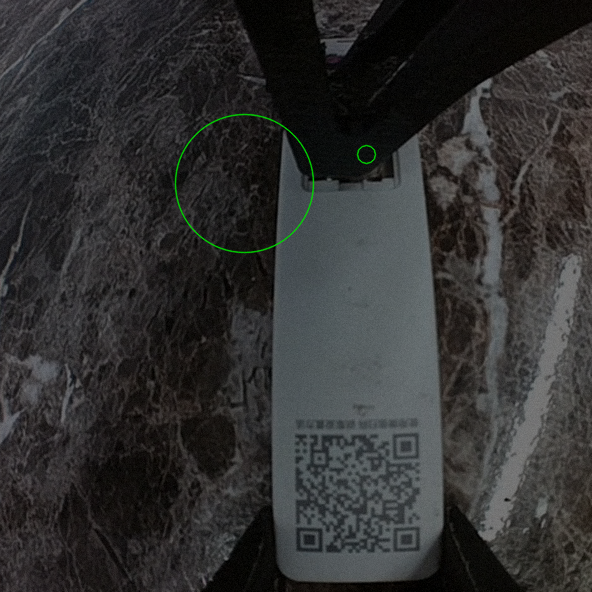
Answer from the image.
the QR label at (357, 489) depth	8.0 centimetres
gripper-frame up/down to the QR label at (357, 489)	up 1.9 centimetres
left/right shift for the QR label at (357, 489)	left 0.1 centimetres
